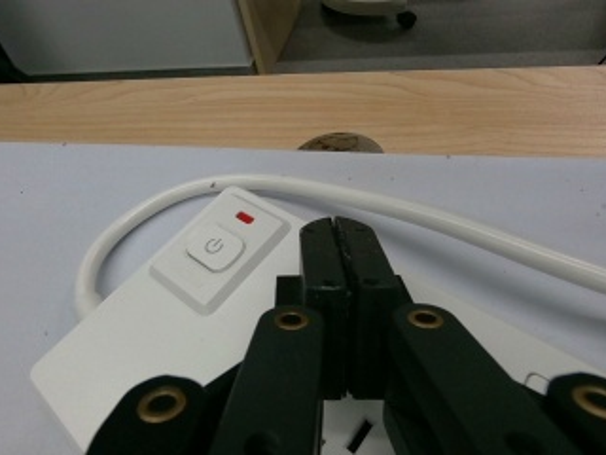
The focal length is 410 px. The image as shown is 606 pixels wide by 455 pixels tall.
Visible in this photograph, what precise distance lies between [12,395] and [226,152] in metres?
0.126

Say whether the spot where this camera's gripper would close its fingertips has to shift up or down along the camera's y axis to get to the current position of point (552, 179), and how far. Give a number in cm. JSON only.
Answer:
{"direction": "up", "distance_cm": 2.5}

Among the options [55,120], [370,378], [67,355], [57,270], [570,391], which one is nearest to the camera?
[570,391]

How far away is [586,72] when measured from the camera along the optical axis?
22.5 cm

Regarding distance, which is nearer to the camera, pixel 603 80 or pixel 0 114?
pixel 603 80

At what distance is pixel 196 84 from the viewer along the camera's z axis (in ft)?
0.941

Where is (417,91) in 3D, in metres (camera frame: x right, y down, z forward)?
(0.066, -0.079, 0.239)

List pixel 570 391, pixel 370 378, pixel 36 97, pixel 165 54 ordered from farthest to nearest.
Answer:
1. pixel 165 54
2. pixel 36 97
3. pixel 370 378
4. pixel 570 391

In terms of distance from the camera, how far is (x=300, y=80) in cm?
26.7

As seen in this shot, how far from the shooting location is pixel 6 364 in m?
0.142

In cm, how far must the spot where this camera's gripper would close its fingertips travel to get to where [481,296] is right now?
5.3

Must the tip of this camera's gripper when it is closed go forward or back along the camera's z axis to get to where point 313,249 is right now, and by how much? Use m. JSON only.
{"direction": "back", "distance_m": 0.019}

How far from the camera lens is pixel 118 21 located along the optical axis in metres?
1.303

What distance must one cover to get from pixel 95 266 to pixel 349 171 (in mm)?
108

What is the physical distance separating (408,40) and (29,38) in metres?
1.323

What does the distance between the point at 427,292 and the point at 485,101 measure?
173 mm

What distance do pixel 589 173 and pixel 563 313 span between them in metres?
0.064

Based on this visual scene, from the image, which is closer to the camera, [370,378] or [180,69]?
[370,378]

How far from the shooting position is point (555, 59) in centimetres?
124.8

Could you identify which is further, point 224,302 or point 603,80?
point 603,80

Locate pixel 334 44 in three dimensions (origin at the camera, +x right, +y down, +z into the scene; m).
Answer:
(0.115, -0.673, 1.512)

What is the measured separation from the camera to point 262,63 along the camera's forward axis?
1.373 meters

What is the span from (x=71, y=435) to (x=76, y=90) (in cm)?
28.7

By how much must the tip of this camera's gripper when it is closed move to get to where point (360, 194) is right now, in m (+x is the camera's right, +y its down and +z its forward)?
(0.013, -0.018, 0.033)

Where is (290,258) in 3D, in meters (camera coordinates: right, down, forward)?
(-0.004, 0.009, 0.118)

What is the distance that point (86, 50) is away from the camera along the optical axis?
1412 millimetres

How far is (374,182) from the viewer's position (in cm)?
16.9
